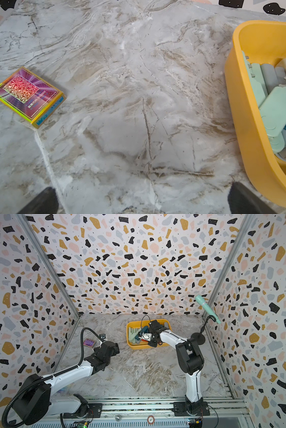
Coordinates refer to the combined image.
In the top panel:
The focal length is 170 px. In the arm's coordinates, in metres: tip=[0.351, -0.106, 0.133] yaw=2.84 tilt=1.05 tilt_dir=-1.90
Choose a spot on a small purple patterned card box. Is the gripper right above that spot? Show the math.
Small purple patterned card box: at (27, 94)
Going straight down, the gripper lands at: (134, 206)
Error right in the picture ≈ -0.159 m
Error up in the picture ≈ 0.131 m
Picture right, in the arm's axes = (cos(yaw), sin(yaw)) = (cos(2.84), sin(2.84)) = (-0.955, 0.297)
Picture up, in the arm's axes = (-sin(yaw), cos(yaw)) = (-0.297, -0.955)
Move = error right · picture right + error up · picture up = -0.159 · (-0.955, 0.297) + 0.131 · (-0.297, -0.955) = (0.113, -0.172) m
New position = tip + move = (0.351, -0.106) + (0.113, -0.172) = (0.464, -0.278) m
Length of the move = √(0.113² + (-0.172)²) = 0.206 m
Lined up (within 0.02 m)? 0.206 ≥ 0.02, so no
